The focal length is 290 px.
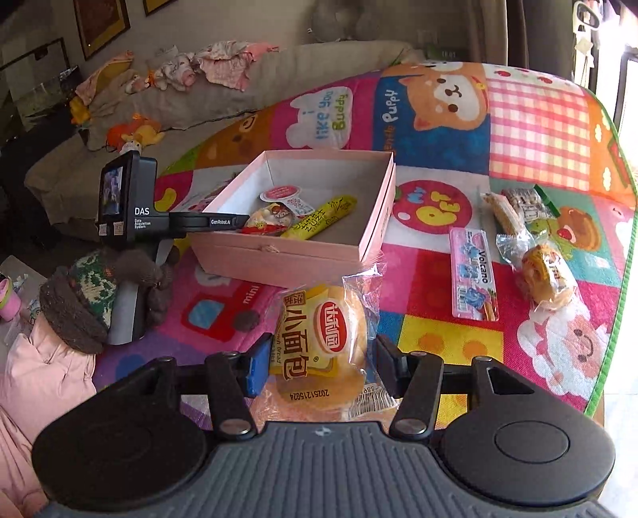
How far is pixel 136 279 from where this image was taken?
0.803 ft

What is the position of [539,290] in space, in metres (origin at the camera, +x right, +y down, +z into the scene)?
(0.215, 0.020, 0.240)

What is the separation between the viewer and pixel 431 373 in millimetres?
80

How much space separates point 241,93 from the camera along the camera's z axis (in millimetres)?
1112

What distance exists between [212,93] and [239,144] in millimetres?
881

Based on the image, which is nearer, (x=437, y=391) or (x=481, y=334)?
(x=437, y=391)

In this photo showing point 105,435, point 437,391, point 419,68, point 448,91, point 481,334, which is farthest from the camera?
point 419,68

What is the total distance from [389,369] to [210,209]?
304mm

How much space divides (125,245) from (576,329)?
44.7cm

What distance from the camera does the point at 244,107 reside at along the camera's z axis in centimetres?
115.3

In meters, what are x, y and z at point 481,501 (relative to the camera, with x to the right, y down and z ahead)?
(0.027, 0.039, 0.033)

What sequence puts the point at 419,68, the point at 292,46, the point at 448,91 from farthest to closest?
the point at 292,46 > the point at 419,68 > the point at 448,91

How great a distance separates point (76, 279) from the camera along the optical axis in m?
0.21

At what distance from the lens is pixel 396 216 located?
0.38 metres

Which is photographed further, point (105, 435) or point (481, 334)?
point (481, 334)

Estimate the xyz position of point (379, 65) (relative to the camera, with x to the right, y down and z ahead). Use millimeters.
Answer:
(201, -729, 873)

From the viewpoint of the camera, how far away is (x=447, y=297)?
279 mm

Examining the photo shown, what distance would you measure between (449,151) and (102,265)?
1.618ft

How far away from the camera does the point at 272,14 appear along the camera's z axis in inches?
38.76

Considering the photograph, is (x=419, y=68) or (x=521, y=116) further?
(x=419, y=68)

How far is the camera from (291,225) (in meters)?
0.36

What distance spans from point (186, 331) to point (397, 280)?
22.8cm

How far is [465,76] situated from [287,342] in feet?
1.75
